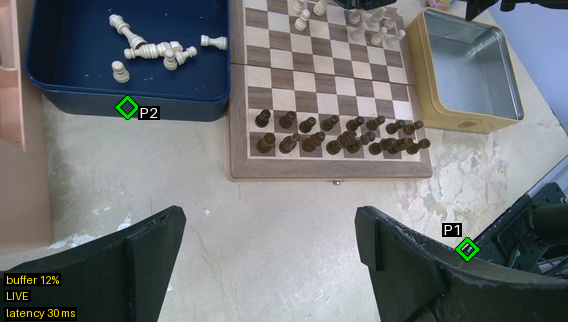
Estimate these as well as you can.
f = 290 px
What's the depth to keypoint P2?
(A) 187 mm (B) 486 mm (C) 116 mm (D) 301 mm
(D)
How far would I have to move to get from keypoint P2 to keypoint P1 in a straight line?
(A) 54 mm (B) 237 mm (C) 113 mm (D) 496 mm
(D)
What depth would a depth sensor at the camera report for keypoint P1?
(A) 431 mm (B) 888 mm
(A)
